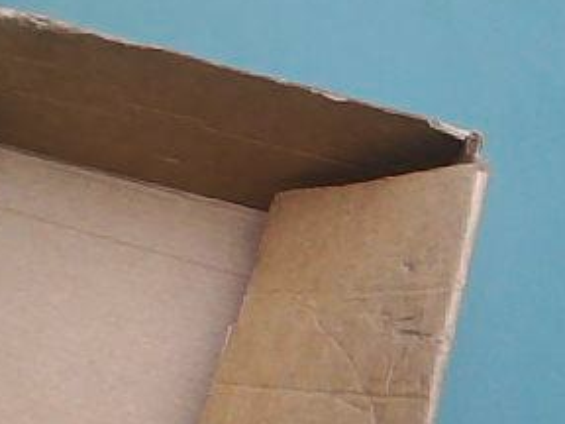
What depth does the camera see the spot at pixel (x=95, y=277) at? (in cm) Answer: 41.5 centimeters.
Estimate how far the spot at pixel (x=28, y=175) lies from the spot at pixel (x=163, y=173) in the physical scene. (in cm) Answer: 6.5 centimeters.
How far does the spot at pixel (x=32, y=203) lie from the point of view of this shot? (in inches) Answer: 16.8 inches.
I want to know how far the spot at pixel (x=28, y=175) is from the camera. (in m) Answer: 0.431 meters.
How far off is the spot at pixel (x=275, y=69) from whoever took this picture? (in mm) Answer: 468 millimeters.
